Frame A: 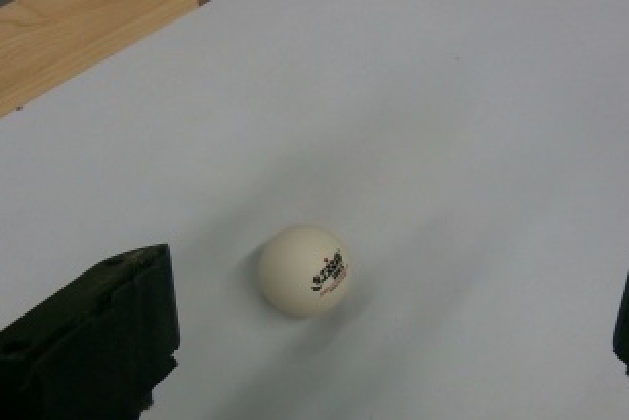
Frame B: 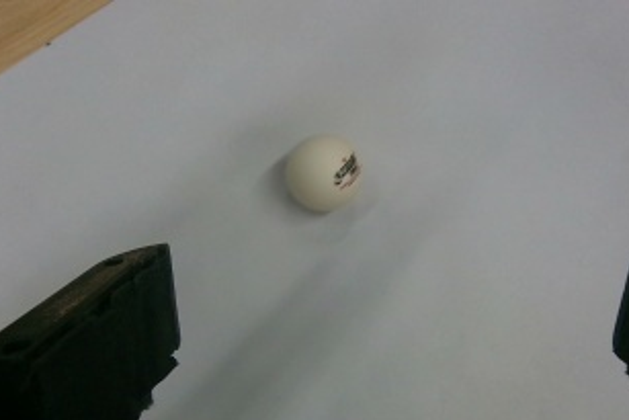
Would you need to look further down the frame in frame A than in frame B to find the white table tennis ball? yes
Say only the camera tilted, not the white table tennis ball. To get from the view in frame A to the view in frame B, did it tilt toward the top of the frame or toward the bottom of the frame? toward the bottom of the frame
